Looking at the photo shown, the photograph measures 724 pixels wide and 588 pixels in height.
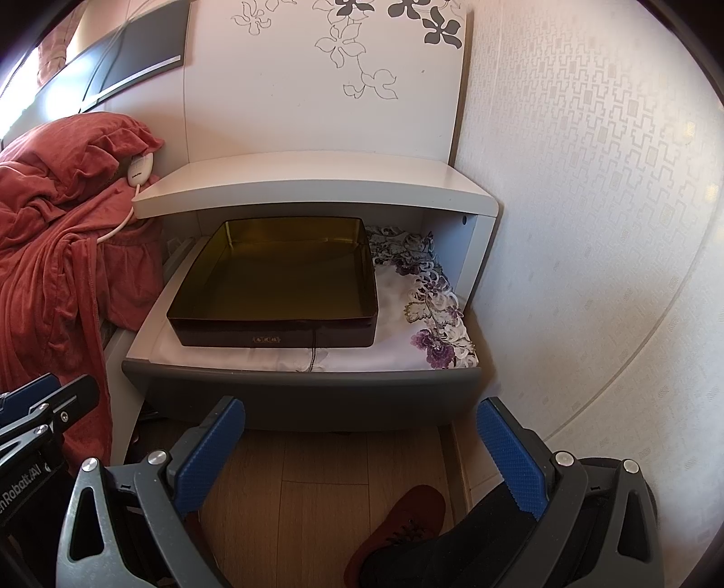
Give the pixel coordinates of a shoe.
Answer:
(398, 520)

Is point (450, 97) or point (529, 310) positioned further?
point (450, 97)

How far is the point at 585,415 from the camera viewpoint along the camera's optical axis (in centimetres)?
17.6

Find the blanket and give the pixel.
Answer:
(50, 253)

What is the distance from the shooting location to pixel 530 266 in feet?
0.927

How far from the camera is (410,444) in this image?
476 millimetres

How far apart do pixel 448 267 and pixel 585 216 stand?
0.262 m

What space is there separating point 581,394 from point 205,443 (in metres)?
0.284

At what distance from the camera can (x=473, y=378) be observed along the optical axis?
31.8 cm

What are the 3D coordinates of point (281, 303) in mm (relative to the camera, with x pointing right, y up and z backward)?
(-106, 8, -384)

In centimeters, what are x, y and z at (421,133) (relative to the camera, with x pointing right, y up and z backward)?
(12.5, 34.1, -45.2)

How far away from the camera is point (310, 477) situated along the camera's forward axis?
417 millimetres

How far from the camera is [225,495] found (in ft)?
1.198

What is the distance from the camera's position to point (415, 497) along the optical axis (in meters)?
0.372

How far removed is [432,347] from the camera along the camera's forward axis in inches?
12.97

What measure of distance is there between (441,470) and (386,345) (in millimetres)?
299

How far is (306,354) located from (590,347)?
11.79 inches
